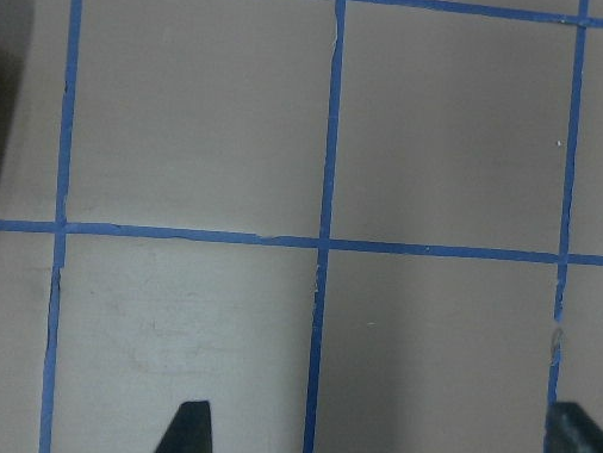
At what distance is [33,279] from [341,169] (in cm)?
29.6

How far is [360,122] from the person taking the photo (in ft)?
1.712

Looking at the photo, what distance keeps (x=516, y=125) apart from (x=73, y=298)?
1.469 ft

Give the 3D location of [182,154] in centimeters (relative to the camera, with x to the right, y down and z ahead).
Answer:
(-10.9, -6.6, 51.4)

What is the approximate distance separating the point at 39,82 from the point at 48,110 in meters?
0.025

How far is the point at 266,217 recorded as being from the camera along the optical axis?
1.706 ft

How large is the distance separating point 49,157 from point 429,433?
17.25 inches

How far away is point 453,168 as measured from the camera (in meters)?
0.528

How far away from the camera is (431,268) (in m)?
0.529

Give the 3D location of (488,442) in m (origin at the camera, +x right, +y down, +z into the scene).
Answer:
(0.183, 0.213, 0.538)

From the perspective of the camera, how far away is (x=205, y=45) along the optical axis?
51.2 centimetres

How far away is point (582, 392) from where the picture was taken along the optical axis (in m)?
0.541

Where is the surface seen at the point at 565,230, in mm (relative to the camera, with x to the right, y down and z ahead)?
(262, 4, 536)

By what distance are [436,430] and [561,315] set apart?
0.553 ft

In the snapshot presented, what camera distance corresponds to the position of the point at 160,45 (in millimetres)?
510

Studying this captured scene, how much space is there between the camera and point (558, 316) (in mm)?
538

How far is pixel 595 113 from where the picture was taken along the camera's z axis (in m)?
0.534

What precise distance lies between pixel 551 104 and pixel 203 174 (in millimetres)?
345
